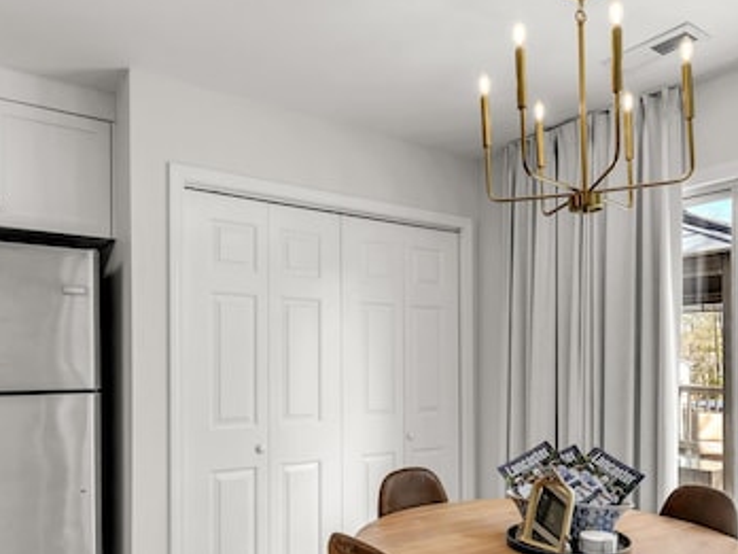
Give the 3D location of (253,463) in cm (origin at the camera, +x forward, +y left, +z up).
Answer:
(301, 53, -88)

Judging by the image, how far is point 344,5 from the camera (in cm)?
231

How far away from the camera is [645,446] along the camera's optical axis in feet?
8.83

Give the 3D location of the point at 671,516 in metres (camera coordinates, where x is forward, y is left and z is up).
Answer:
(2.18, -1.10, -0.87)

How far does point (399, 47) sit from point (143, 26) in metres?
0.94

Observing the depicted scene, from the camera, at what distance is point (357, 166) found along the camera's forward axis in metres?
3.45

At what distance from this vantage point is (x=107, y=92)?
310 centimetres

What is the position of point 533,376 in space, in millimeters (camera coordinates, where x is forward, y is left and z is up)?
(3288, -871, -528)

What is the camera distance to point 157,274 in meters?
2.82

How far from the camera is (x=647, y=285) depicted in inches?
109

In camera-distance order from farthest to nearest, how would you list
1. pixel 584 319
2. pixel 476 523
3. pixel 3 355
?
pixel 584 319 → pixel 3 355 → pixel 476 523

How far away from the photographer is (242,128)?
311 centimetres

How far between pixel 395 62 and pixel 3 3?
1.38m

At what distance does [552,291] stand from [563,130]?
0.83 metres

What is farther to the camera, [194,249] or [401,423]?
[401,423]

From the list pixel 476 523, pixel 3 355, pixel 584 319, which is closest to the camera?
pixel 476 523

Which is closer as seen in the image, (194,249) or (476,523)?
(476,523)

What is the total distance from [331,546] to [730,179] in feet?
7.21

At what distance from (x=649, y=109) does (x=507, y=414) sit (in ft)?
5.54

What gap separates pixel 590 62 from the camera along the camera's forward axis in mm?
2611

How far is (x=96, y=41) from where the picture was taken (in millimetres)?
2625

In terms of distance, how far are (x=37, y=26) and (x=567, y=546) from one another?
253 cm

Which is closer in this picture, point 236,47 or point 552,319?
point 236,47
